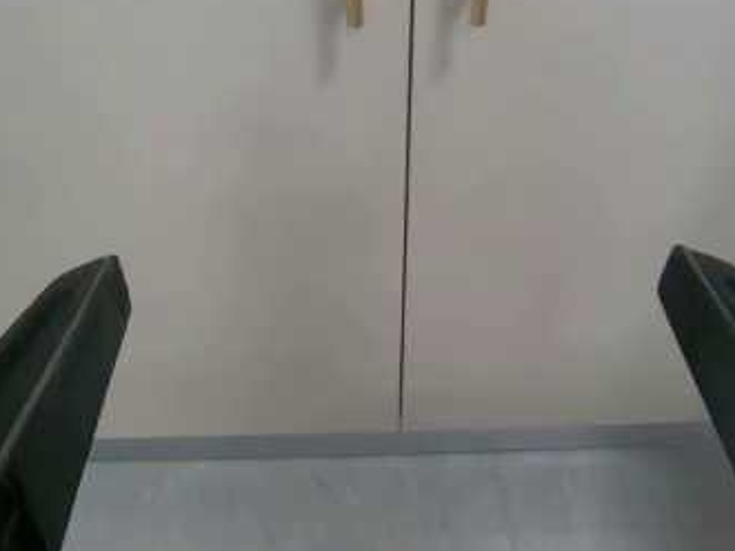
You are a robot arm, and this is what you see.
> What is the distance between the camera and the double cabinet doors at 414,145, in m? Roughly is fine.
~0.57 m
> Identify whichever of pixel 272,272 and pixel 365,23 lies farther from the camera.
pixel 272,272
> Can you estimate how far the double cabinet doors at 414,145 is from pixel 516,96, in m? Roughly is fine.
~0.08 m
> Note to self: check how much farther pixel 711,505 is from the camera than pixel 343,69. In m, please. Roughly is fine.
~0.35 m
